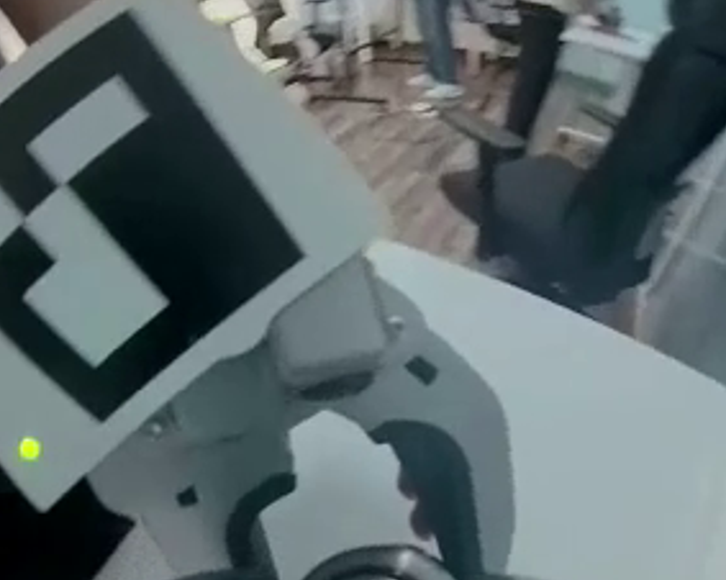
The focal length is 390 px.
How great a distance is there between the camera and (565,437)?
238 mm

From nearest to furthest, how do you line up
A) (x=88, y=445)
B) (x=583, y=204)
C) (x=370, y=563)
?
(x=88, y=445)
(x=370, y=563)
(x=583, y=204)

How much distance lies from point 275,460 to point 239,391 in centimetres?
2.6

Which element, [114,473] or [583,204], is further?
[583,204]

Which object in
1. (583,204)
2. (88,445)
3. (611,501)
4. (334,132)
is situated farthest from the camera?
(334,132)

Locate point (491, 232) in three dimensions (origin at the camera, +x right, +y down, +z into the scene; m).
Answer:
(0.331, -0.157, 0.999)

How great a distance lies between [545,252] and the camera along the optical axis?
89.0 centimetres

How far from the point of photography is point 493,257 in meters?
1.047

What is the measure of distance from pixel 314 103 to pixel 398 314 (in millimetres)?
3067

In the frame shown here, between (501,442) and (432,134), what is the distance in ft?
8.096

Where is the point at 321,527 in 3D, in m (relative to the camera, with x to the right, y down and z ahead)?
(-0.026, 0.146, 0.208)

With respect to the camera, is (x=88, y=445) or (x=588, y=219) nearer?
(x=88, y=445)

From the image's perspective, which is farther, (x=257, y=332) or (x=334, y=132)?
(x=334, y=132)

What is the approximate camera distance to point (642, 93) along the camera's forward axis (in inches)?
23.49

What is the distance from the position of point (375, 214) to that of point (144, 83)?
0.046 meters

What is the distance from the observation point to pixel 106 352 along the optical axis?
0.058 meters

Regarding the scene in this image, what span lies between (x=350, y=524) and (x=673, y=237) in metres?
1.488

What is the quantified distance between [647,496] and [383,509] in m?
0.185

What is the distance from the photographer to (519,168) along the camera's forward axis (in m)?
1.118

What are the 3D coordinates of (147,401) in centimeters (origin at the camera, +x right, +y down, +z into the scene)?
(-3.9, 1.8, 6.1)

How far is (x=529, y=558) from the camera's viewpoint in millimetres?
183

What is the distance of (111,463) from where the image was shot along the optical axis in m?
0.084

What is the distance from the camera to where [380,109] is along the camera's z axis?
2666 mm
